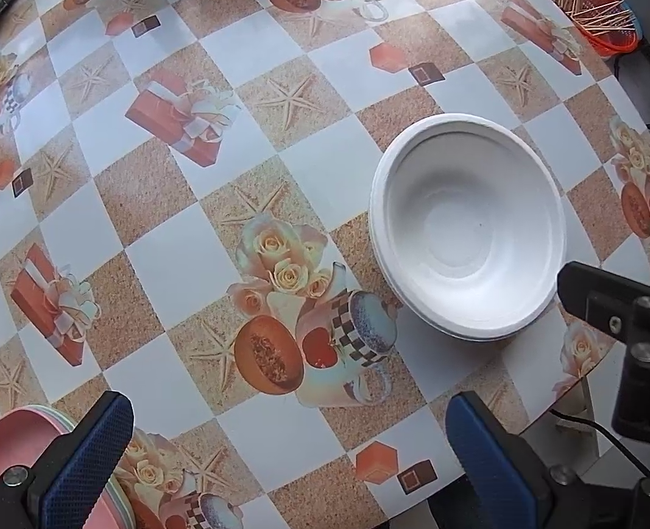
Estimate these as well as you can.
1. Where along the depth axis is the point at column 381, row 47, counting from the camera?
1: 57.6 centimetres
2: 26.5 centimetres
2: 26.5 centimetres
2. Compute the depth of the point at column 91, row 305 in camera coordinates.
1: 23.1 centimetres
2: 11.6 centimetres
1: 23.1 centimetres
3. Camera-to-point at column 388, row 64 range?
1: 40.8 centimetres
2: 26.4 centimetres
2: 26.4 centimetres
4. Is the point at column 105, row 53 out past 48 centimetres from the camera?
1: Yes
2: No
2: No
5. If I'm looking through this camera, how far away is the point at column 111, row 363?
1: 75.9 centimetres
2: 22.7 centimetres
3: 12.4 centimetres
4: 41.5 centimetres
2: 22.7 centimetres
6. does the point at column 335, row 333 exceed 11 centimetres in distance from the camera
1: Yes
2: No
1: Yes
7. Find the distance between the point at column 111, row 363 and the point at column 388, row 64.
1: 71.9 centimetres
2: 30.6 centimetres
3: 20.0 centimetres
4: 46.9 centimetres
2: 30.6 centimetres
8. Where along the depth axis is the point at column 240, row 268, counting from the camera?
1: 43.4 centimetres
2: 24.0 centimetres
2: 24.0 centimetres
